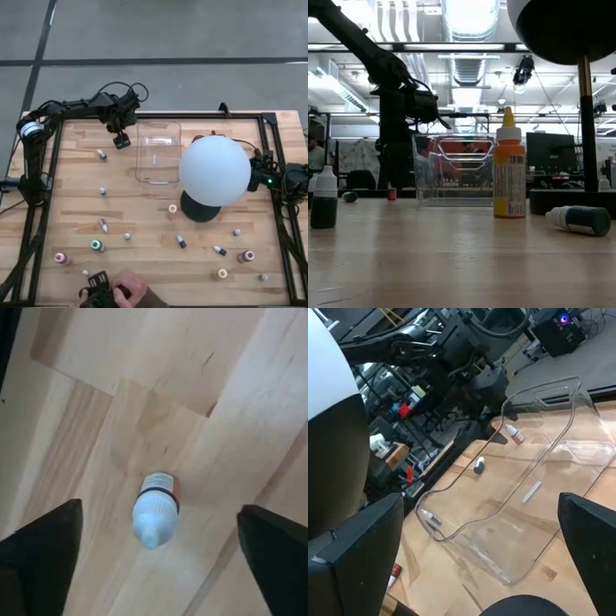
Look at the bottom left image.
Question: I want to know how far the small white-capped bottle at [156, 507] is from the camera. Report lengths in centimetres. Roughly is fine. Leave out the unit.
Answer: 10

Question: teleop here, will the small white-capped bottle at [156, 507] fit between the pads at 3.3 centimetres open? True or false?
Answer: true

